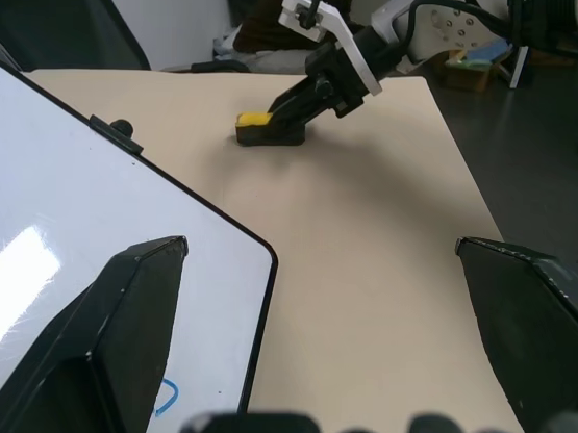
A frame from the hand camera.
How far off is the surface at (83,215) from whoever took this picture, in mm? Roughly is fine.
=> 192 mm
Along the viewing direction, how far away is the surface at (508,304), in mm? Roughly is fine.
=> 80 mm
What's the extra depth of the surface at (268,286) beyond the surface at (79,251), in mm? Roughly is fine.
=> 64 mm
